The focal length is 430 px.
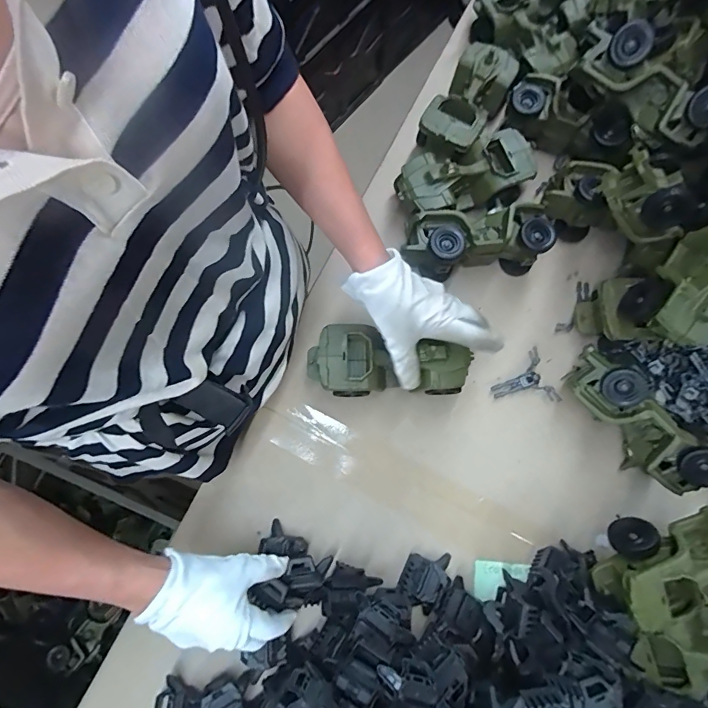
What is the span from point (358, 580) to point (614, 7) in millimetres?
761

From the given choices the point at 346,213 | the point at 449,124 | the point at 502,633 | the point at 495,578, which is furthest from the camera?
the point at 449,124

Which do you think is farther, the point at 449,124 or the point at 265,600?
the point at 449,124

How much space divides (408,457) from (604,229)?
0.41 m

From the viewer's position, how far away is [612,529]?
444mm

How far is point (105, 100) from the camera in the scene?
0.17 m

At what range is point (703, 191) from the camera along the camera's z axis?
0.45 metres

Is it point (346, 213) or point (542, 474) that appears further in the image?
point (542, 474)

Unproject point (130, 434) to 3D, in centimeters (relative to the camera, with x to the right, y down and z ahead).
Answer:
(-18.9, 6.8, 36.0)

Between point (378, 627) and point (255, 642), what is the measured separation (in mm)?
123

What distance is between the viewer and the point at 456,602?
479mm

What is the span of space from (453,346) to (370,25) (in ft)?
3.92

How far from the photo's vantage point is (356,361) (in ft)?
1.66

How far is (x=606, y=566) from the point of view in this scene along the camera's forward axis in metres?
0.43

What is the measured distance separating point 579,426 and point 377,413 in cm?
25.4

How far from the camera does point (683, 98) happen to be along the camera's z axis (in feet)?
1.60

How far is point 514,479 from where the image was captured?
533 millimetres

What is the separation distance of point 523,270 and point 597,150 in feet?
0.59

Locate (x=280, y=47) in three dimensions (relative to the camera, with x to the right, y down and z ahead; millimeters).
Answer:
(-59, -244, 339)

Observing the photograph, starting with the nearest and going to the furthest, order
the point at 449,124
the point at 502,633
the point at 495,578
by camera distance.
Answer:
the point at 502,633 < the point at 495,578 < the point at 449,124

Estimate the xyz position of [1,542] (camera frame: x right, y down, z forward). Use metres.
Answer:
(-0.267, 0.143, 0.322)

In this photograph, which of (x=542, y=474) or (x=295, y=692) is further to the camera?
(x=542, y=474)

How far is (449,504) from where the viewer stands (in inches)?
20.63
